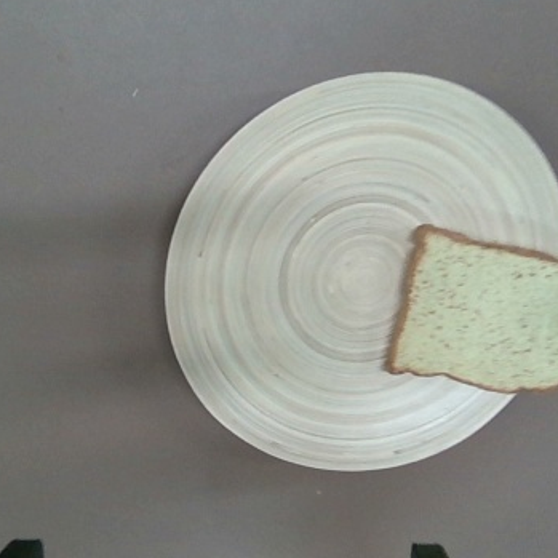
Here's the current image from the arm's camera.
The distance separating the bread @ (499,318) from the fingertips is 351 mm.
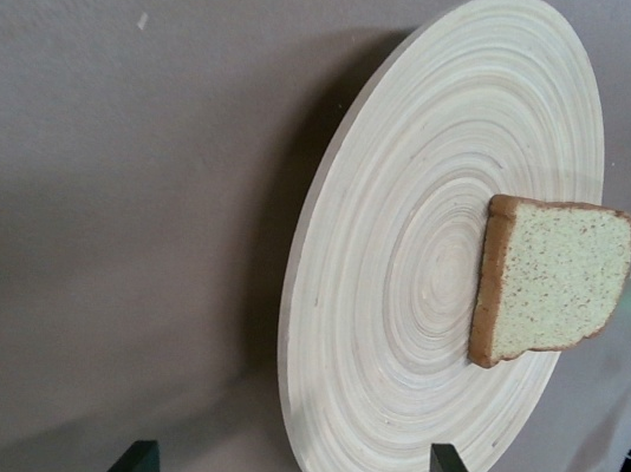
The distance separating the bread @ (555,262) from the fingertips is 238 mm.
